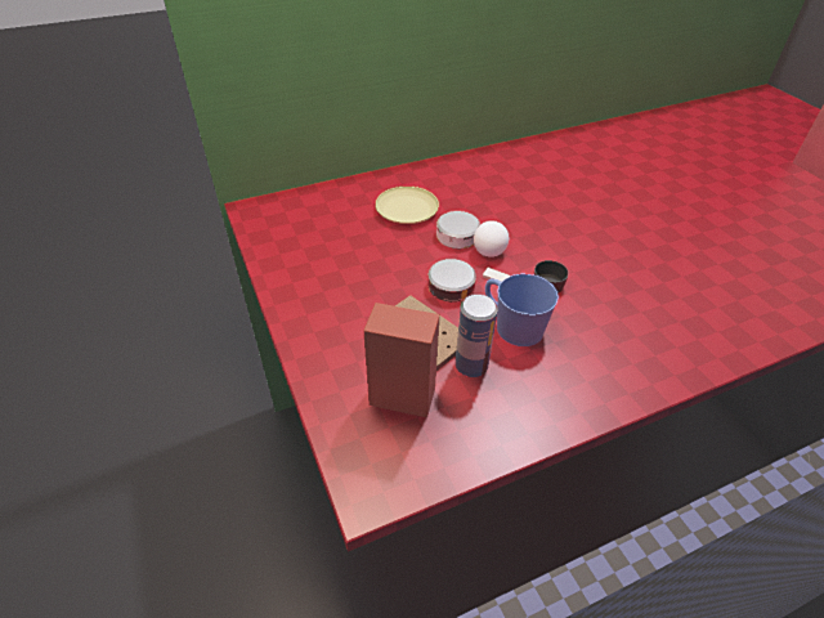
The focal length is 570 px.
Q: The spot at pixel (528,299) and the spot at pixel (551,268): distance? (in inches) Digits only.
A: 4.7
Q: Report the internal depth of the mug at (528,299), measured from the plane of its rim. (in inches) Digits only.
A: 3.1
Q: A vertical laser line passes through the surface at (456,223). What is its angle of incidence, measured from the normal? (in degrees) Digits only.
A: 0
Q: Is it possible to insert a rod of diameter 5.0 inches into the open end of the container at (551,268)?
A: no
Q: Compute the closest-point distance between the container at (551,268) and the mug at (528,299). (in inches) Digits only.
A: 2.3
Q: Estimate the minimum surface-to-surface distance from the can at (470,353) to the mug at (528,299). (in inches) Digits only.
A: 1.8
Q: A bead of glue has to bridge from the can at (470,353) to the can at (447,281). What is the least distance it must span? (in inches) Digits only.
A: 4.6
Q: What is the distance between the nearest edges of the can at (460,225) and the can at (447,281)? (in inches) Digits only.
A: 2.6
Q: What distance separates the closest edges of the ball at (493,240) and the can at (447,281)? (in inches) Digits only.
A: 2.1
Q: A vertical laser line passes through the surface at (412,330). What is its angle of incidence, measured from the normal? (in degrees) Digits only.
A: 0
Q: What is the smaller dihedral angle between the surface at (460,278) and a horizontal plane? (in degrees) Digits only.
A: 1
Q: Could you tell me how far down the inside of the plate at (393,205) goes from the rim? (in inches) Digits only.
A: 0.6
